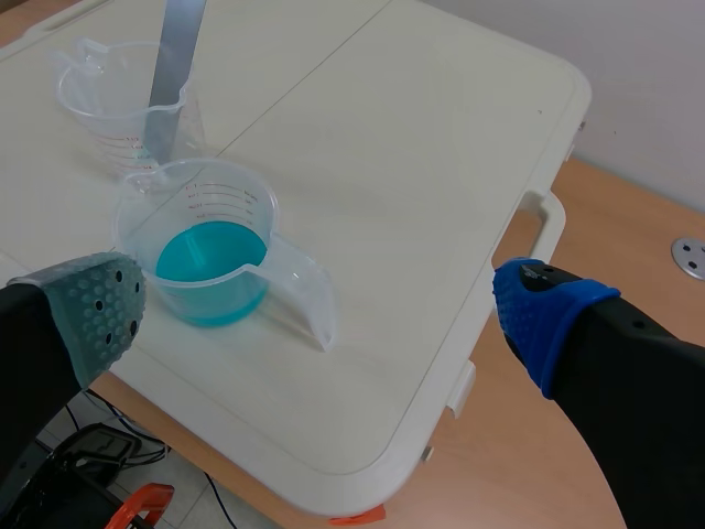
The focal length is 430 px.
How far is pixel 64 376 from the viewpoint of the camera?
0.285 ft

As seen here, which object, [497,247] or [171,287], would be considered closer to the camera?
[171,287]

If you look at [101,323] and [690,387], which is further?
[101,323]

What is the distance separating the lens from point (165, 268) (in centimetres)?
30.4

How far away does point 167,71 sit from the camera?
328mm

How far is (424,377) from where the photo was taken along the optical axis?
30.9 centimetres

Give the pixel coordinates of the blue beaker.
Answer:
[210, 248]

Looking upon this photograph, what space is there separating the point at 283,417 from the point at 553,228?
11.70 inches

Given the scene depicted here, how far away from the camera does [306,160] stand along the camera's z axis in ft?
1.323

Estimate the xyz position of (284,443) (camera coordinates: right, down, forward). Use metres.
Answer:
(-0.048, 0.117, 0.276)

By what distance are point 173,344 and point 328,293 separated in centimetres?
12.1

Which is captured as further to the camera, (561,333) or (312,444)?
(312,444)

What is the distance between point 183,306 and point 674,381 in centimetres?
26.6

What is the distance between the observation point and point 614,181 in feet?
2.456

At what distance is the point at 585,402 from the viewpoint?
0.084 meters

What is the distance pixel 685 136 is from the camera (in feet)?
2.125

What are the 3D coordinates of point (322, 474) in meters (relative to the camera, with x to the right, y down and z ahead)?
(-0.023, 0.133, 0.269)

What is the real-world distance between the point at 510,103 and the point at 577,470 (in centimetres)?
42.5
